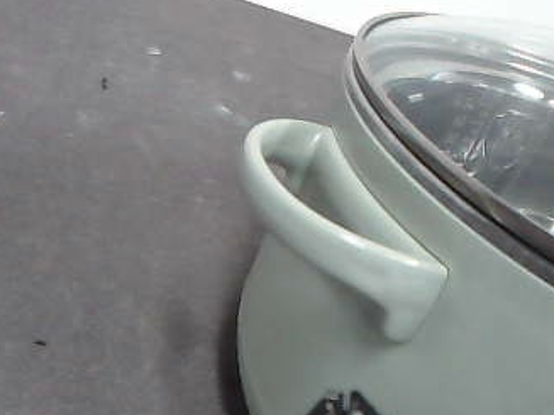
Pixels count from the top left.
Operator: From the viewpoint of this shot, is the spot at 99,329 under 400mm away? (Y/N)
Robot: Y.
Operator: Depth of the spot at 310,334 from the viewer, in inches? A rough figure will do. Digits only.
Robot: 8
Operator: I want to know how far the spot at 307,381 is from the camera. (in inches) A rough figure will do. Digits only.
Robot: 8
